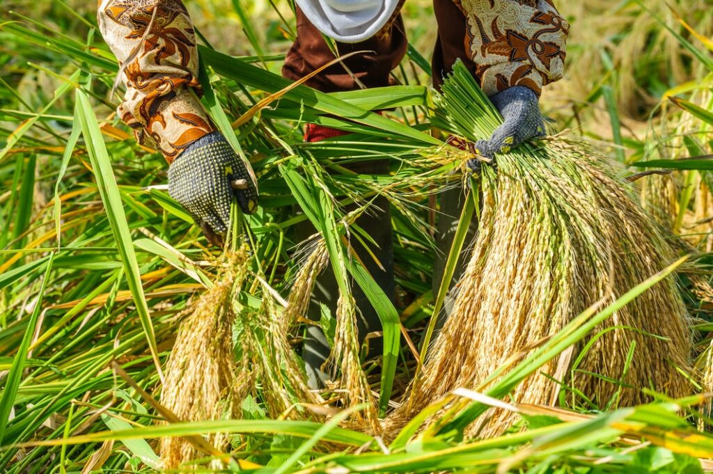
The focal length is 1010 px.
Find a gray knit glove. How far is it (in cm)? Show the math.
Pixel: (211, 183)
Edge pixels: (198, 139), (221, 240)
Size in pixels = sqrt((221 - 198)^2 + (240 - 139)^2) = 104 px
Actual size ≈ 12.1 cm
Depth = focal length * actual size / size in pixels = 1010 * 12.1 / 104 = 117.5 cm
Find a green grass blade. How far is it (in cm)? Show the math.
Pixel: (117, 216)
Edge pixels: (79, 90), (161, 378)
Size in pixels = sqrt((161 - 79)^2 + (378 - 90)^2) = 299 px
Actual size ≈ 34.0 cm
Depth = focal length * actual size / size in pixels = 1010 * 34.0 / 299 = 114.8 cm
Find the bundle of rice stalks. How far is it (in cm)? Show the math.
Pixel: (553, 278)
Edge pixels: (458, 64), (592, 406)
Size in pixels = sqrt((592 - 458)^2 + (406 - 64)^2) = 367 px
Actual size ≈ 40.9 cm
Depth = focal length * actual size / size in pixels = 1010 * 40.9 / 367 = 112.6 cm
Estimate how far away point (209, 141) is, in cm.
118.4
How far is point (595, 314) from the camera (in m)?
1.10
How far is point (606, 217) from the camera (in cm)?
113.0
